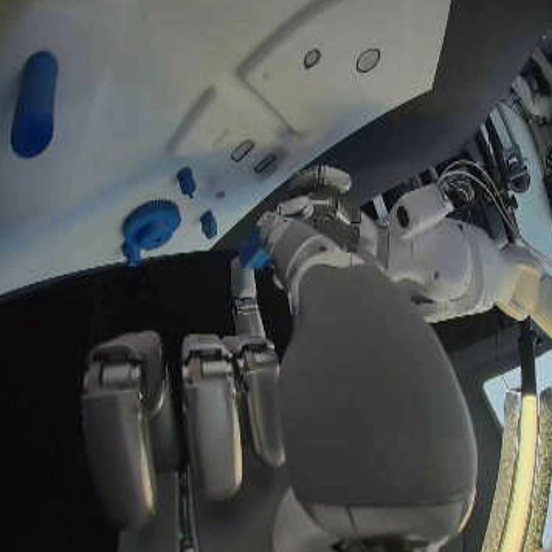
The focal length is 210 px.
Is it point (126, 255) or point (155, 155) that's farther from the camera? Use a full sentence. Of point (126, 255) and point (155, 155), the one with the larger depth is point (126, 255).
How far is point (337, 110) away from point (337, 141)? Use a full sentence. The estimated distance from point (337, 141) to point (337, 110) is 6.6cm.
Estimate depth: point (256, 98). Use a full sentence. The distance between the camera and point (256, 98) comes out to 14.1cm.
